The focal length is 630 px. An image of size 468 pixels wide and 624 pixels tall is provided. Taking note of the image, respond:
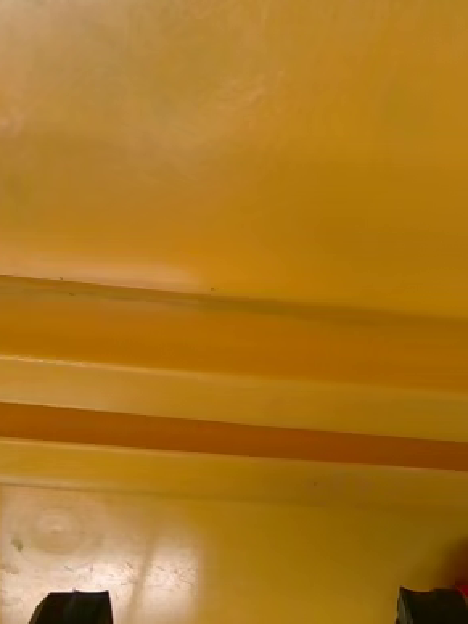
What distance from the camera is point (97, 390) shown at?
177mm

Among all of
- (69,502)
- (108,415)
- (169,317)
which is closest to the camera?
(108,415)

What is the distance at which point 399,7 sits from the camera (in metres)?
0.207

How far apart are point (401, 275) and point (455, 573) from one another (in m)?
0.133

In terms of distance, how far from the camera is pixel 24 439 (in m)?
0.182

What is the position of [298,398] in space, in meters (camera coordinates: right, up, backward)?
(0.018, -0.024, -0.176)

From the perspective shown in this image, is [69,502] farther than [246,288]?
Yes

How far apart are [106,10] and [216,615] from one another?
241 mm

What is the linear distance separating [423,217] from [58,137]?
132mm

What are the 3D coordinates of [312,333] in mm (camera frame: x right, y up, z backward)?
(26, -7, -210)

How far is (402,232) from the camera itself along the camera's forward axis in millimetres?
227

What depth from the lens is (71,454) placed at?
18.4 cm

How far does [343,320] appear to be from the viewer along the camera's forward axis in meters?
0.227

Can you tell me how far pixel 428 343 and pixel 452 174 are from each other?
0.201 feet

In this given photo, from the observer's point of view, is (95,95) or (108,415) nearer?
(108,415)

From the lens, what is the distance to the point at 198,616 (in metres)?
0.273

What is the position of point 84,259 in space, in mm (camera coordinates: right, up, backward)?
(-54, 19, -232)

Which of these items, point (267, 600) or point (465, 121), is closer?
point (465, 121)

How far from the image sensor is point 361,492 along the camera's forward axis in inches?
7.26

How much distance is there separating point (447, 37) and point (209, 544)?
0.213m

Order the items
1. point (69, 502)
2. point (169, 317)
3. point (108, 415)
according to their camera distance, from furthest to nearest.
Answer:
point (69, 502) > point (169, 317) > point (108, 415)

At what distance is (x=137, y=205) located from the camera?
0.226m
